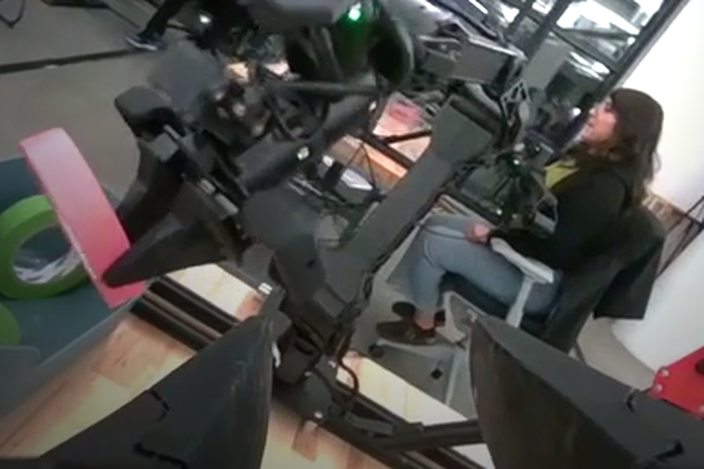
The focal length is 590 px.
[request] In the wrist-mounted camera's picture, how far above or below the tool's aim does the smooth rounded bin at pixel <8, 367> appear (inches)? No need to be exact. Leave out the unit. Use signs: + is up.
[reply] -7
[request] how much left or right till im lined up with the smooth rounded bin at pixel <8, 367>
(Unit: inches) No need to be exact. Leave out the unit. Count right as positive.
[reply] -9
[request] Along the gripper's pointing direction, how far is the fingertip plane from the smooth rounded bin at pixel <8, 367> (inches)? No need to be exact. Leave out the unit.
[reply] 10
